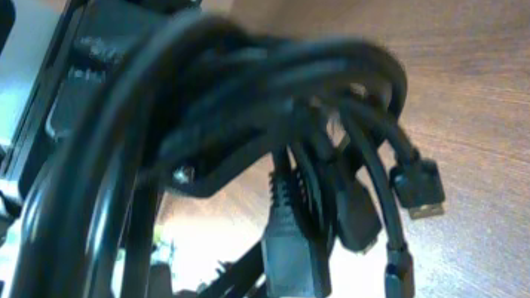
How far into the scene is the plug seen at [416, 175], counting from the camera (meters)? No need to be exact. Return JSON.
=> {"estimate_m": 0.16}
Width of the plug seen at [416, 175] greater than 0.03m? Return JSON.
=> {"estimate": false}
